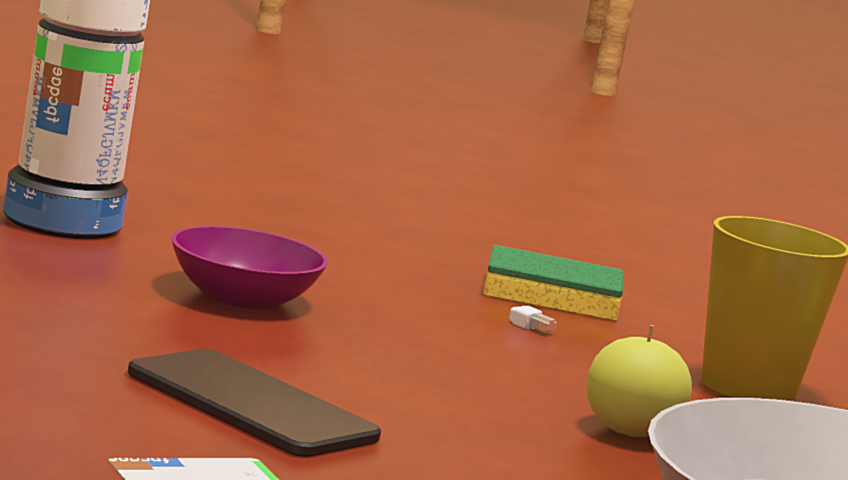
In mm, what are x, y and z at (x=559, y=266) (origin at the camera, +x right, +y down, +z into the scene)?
(99, 19, 1714)

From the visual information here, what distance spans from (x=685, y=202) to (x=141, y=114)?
496 mm

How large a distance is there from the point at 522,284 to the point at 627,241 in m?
0.276

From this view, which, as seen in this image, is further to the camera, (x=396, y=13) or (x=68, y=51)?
(x=396, y=13)

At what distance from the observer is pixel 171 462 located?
124.6 centimetres

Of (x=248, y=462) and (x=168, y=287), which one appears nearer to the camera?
(x=248, y=462)

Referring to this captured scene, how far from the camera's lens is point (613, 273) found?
1723 millimetres

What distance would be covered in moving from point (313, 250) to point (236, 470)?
0.364 metres

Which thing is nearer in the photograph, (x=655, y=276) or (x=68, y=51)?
(x=68, y=51)

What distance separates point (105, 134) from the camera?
1.631 metres

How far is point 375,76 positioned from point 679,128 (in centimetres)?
32.7

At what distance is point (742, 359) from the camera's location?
1.545 meters

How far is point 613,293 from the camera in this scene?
66.14 inches

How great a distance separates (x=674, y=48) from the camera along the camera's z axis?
10.043 ft

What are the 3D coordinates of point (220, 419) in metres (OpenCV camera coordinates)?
(-0.115, 0.101, 1.327)

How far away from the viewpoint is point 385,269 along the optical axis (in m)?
1.714

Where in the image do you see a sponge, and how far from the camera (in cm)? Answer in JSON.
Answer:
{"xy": [554, 283], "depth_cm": 168.2}

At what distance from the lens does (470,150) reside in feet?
7.171
